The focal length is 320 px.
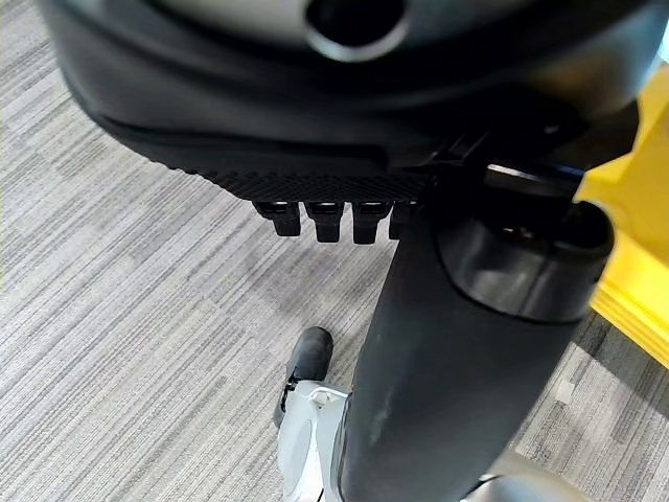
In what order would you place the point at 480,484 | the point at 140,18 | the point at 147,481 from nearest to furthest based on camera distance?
the point at 140,18, the point at 480,484, the point at 147,481

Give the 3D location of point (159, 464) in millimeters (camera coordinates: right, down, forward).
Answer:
(-305, 326, 511)

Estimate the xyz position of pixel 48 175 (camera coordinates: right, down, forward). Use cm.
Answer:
(-54.8, -16.0, 57.6)

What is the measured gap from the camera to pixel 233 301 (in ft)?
1.862

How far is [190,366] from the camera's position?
541 millimetres

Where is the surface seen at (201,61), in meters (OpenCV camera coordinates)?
(-0.020, -0.028, 0.043)

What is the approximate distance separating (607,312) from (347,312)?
0.392 metres

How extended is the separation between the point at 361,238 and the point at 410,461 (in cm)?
10.1

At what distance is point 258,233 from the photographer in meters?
0.596

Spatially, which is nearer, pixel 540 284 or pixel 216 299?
pixel 540 284

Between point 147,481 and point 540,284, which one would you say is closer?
point 540,284

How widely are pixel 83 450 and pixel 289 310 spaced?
1.285ft

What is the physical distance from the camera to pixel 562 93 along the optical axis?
0.047m

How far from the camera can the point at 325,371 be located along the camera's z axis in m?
0.543

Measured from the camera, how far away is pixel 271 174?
0.063 metres

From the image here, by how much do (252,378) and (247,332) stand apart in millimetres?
79

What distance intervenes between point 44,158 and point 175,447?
0.570 m

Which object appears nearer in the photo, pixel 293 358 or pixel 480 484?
pixel 480 484

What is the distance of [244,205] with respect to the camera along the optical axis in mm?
603

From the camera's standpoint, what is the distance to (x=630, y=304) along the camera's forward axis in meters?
0.410

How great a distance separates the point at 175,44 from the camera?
0.136ft

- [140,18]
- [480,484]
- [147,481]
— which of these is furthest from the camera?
[147,481]
